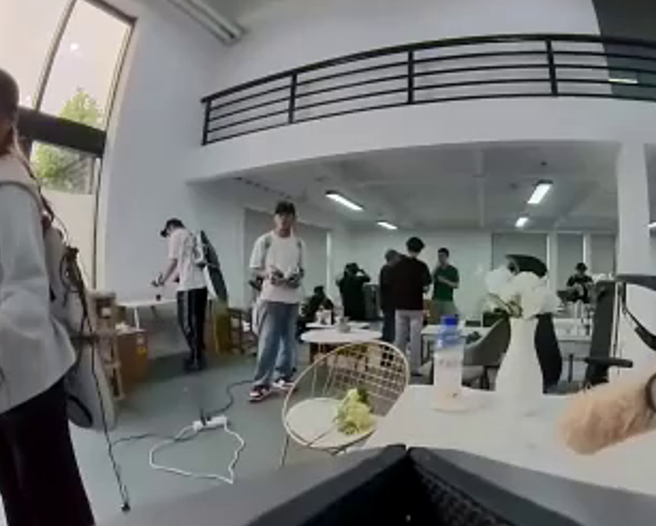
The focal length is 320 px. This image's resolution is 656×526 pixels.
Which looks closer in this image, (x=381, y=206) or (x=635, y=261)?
(x=635, y=261)

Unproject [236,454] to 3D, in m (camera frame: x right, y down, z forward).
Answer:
(-0.578, 1.098, 1.722)

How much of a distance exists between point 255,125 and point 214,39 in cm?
196.8

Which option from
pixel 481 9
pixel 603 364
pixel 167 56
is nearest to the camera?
pixel 603 364

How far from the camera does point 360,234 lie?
648.3 centimetres

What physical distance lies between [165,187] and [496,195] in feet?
16.074

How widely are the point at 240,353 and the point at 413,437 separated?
13.815 ft

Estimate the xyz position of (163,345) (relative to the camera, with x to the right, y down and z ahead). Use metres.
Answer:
(-2.118, 1.001, 3.958)

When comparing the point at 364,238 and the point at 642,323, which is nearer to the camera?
the point at 642,323

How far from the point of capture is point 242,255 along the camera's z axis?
218.00 inches

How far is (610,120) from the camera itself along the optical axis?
218.7cm

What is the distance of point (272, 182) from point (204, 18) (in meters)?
2.784

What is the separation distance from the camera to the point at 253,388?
2626 millimetres

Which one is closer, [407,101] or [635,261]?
[635,261]

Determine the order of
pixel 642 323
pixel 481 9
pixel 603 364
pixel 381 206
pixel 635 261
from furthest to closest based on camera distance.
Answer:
pixel 381 206 → pixel 481 9 → pixel 635 261 → pixel 642 323 → pixel 603 364

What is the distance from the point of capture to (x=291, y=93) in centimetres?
398.6

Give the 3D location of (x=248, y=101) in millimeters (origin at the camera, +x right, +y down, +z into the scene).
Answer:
(-1147, -2226, 4349)

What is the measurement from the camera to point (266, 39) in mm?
4331

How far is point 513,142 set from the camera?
8.738 feet

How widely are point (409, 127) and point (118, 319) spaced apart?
12.411 feet

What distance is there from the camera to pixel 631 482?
10.12 inches

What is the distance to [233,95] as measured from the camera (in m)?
4.477

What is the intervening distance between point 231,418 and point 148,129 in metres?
3.693
